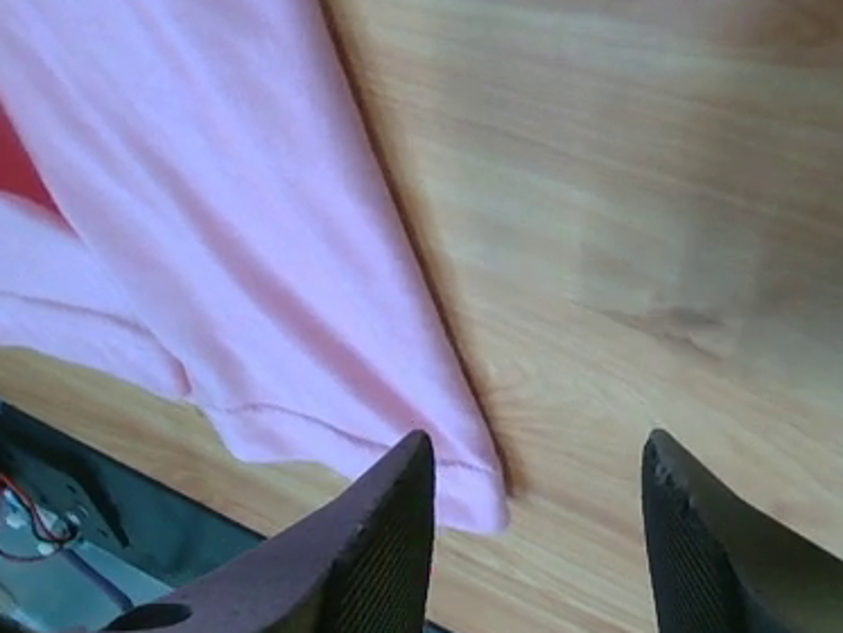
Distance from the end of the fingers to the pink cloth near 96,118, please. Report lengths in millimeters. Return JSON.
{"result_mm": 134}
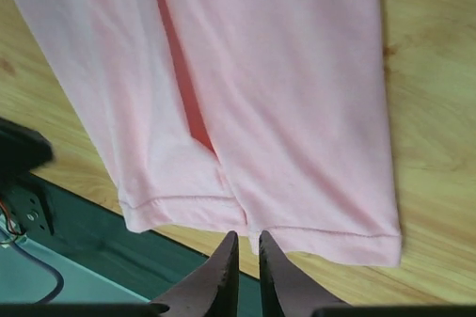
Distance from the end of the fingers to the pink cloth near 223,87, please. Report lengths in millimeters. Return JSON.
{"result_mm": 97}
